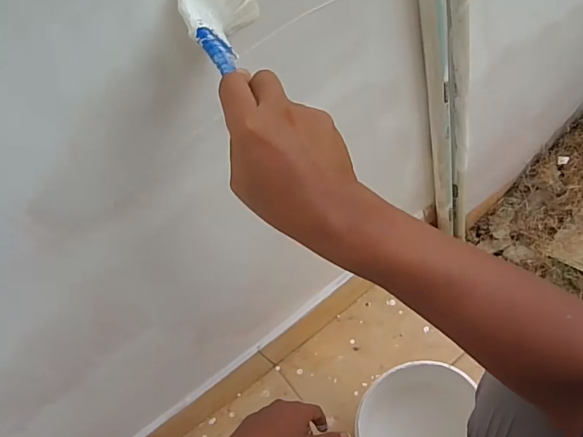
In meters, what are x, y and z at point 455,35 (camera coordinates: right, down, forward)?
(0.220, -0.246, 0.565)

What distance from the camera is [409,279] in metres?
0.287

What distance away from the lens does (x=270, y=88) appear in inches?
12.26

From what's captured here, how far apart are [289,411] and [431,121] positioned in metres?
0.472

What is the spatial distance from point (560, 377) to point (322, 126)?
0.233 meters

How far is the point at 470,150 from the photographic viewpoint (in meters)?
0.788

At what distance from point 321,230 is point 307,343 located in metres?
0.652

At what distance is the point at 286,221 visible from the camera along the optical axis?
30.4cm

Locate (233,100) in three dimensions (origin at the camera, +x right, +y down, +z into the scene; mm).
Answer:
(-39, -76, 297)

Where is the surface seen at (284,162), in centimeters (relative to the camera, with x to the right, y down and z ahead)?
(-0.4, -3.4, 28.8)

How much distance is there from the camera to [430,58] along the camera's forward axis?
1.924ft

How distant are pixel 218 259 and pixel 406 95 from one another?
0.344 metres

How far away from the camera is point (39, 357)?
0.507 metres

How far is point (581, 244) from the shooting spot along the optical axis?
94.3cm

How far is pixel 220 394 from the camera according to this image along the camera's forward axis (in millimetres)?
838

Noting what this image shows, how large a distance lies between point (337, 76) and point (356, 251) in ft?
0.991

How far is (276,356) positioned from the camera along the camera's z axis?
902 mm
